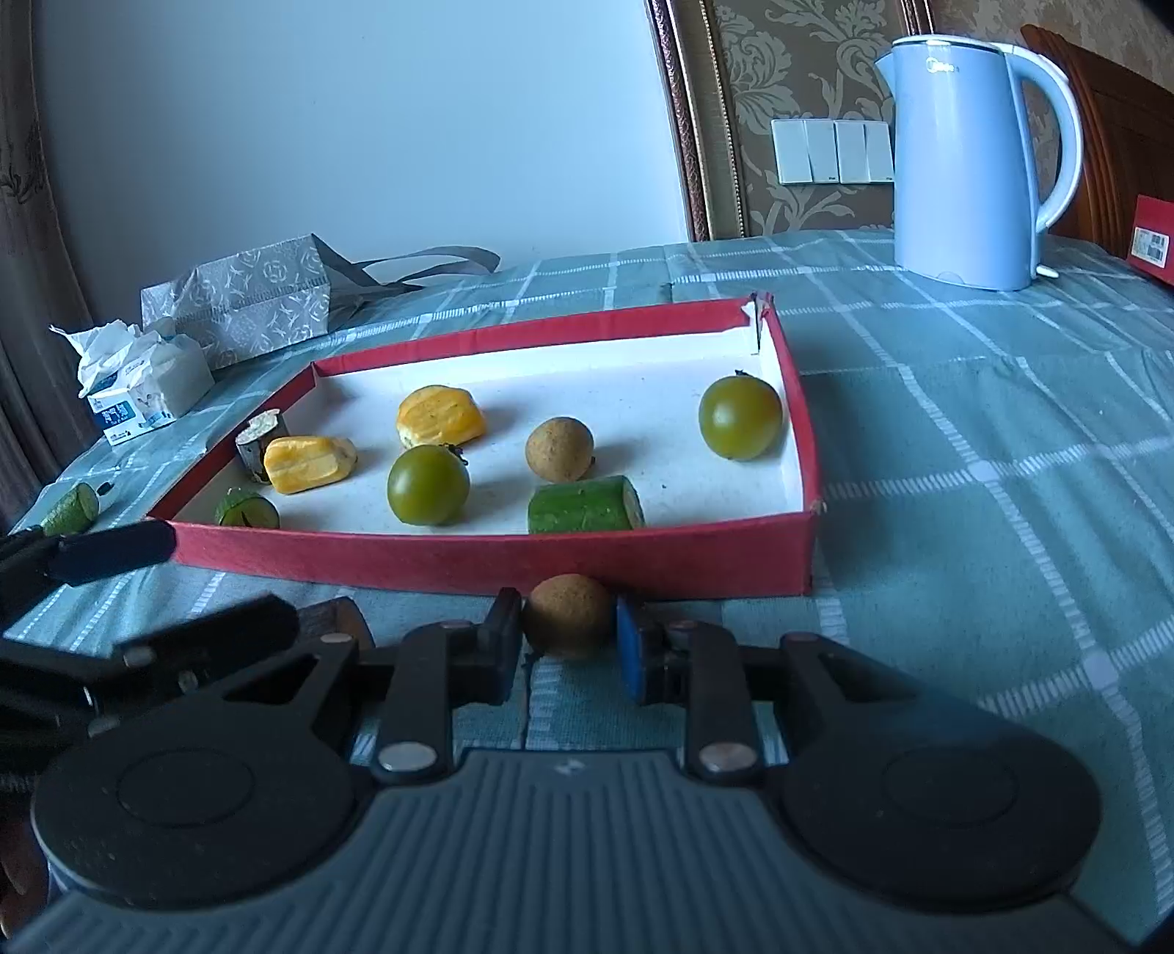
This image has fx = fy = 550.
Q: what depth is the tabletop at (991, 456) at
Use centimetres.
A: 19.2cm
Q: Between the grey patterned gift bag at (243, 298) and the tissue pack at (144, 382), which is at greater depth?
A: The grey patterned gift bag
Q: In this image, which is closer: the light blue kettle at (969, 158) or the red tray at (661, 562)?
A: The red tray
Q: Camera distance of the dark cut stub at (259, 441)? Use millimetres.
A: 285mm
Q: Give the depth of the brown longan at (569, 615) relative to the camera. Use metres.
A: 0.129m
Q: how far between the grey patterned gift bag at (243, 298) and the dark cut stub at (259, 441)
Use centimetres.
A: 36.5cm
